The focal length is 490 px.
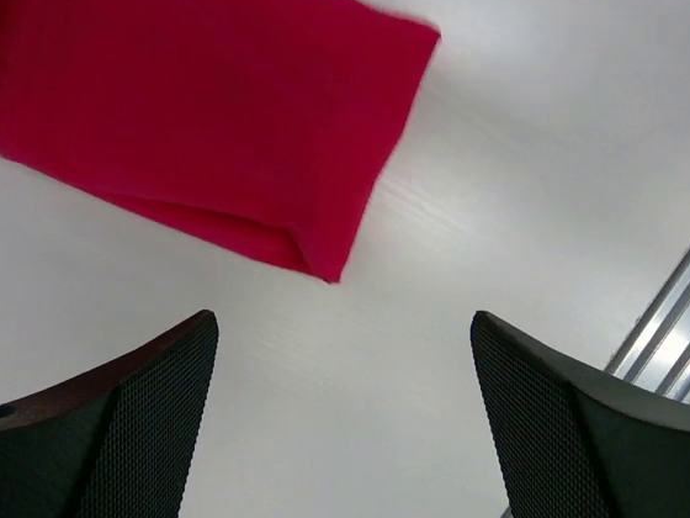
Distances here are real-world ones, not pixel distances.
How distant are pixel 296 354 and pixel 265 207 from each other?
106 mm

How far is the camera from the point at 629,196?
1.086ft

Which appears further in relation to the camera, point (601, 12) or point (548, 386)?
point (601, 12)

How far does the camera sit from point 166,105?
0.284 meters

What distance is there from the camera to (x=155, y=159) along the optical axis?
0.948 feet

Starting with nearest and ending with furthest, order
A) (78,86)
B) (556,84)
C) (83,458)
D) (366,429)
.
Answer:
1. (83,458)
2. (78,86)
3. (556,84)
4. (366,429)

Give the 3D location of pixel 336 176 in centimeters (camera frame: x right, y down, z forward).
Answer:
(-0.5, -5.0, 29.8)

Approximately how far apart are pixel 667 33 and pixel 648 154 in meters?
0.077

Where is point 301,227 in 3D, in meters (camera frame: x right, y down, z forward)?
(-0.027, -0.019, 0.300)

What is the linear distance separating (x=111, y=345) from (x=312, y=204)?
0.166 metres

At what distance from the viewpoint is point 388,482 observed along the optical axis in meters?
0.366

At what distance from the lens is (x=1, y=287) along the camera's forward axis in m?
0.309

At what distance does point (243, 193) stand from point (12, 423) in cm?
23.5

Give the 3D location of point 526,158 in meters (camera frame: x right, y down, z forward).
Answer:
(0.121, -0.067, 0.319)

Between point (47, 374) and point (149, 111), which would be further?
point (47, 374)

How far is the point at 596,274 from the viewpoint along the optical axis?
1.122 feet

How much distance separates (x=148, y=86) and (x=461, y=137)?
0.633ft

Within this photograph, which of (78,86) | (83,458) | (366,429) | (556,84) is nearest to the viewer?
(83,458)

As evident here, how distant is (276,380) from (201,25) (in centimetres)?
22.9

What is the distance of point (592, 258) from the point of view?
0.339 meters

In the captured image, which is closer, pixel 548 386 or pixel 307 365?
pixel 548 386

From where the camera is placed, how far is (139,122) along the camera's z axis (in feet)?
0.939

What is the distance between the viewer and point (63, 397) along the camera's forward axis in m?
0.083
